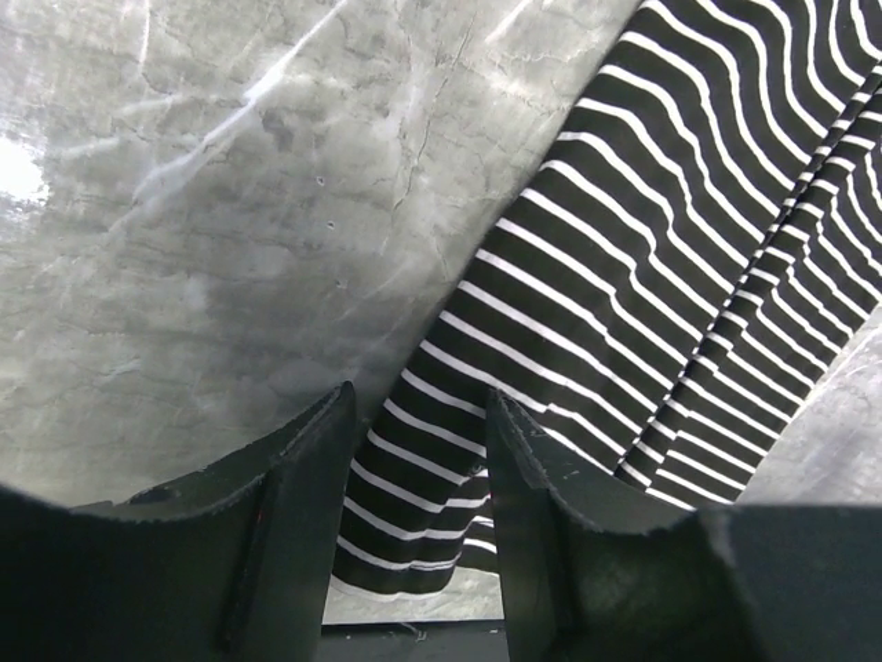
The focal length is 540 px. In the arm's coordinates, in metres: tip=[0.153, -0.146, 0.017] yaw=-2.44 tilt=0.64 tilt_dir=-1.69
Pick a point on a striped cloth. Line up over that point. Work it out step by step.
Striped cloth: at (663, 297)
Going straight down, the gripper lands at: (409, 389)
Error right in the image ≈ 0.090 m
Error up in the image ≈ 0.014 m
Image right, in the arm's axes = (cos(yaw), sin(yaw)) = (cos(-2.44), sin(-2.44)) = (-0.764, -0.645)
Image up, in the arm's axes = (-sin(yaw), cos(yaw)) = (0.645, -0.764)
Move = error right * image right + error up * image up = 0.090 * (-0.764, -0.645) + 0.014 * (0.645, -0.764) = (-0.060, -0.069) m
Goal = tip + move = (0.153, -0.146) + (-0.060, -0.069) = (0.093, -0.215) m
Distance to move = sqrt((-0.060)^2 + (-0.069)^2) = 0.091 m
Lined up before moving (within 0.02 m)? 0.091 >= 0.02, so no
